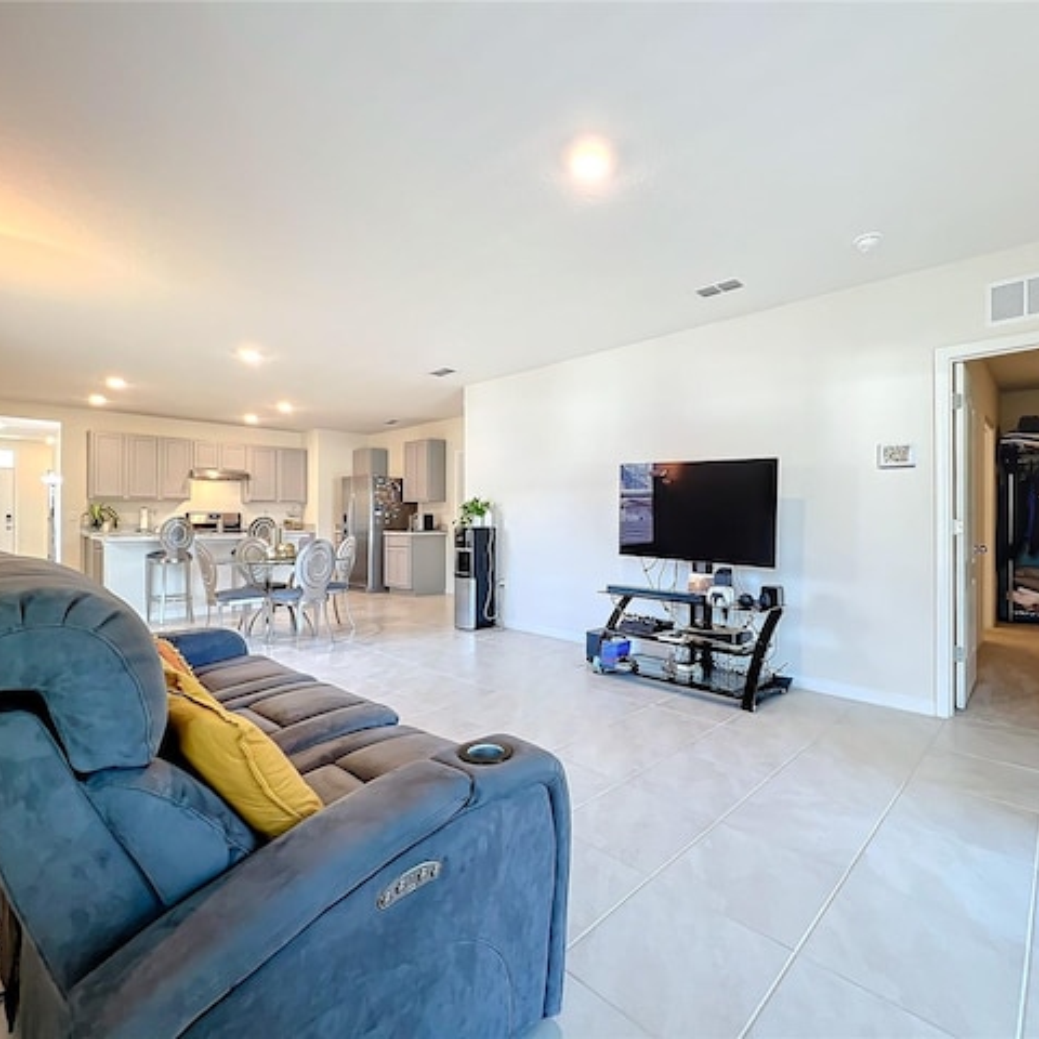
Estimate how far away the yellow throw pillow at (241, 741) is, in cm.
110.3
